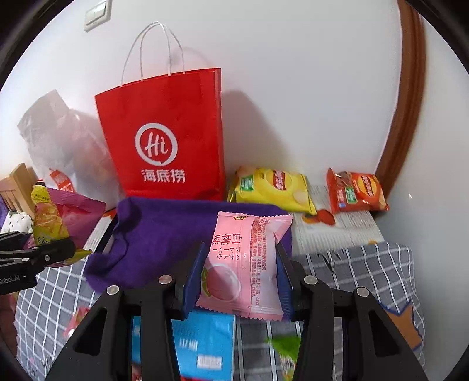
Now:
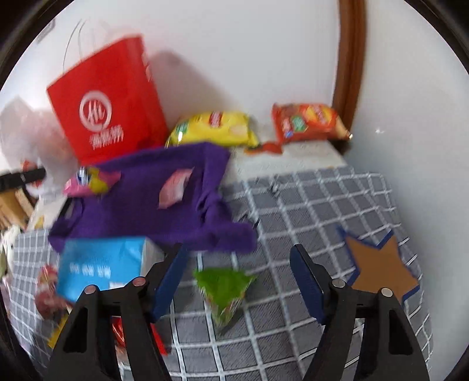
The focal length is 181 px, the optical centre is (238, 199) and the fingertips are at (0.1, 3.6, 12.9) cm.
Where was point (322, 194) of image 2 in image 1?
[365, 271]
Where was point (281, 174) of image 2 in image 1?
[336, 250]
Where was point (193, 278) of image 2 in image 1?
[264, 342]
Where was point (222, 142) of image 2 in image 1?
[285, 207]
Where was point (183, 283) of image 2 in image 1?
[253, 345]
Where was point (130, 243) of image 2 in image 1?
[218, 319]
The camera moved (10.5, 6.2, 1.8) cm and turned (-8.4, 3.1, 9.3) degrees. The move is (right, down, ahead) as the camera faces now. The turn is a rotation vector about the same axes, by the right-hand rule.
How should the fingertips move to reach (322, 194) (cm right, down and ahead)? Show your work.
In image 1: (365, 271)
Lens distortion: too large to triangulate
Estimated depth ≈ 27.0 cm
Right of the camera ≈ 13.5 cm
Down from the camera ≈ -0.7 cm
From the fingertips = (right, down, depth) - fingertips = (13.5, -0.7, 27.0) - (0.1, 3.6, 12.9) = (13.4, -4.3, 14.1) cm
Would closing now pinch that exact spot? no
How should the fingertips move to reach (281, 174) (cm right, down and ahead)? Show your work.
In image 1: (336, 250)
Lens distortion: too large to triangulate
Estimated depth ≈ 29.5 cm
Right of the camera ≈ 7.2 cm
Down from the camera ≈ -4.1 cm
From the fingertips = (right, down, depth) - fingertips = (7.2, -4.1, 29.5) - (0.1, 3.6, 12.9) = (7.1, -7.7, 16.6) cm
Would closing now pinch that exact spot? no
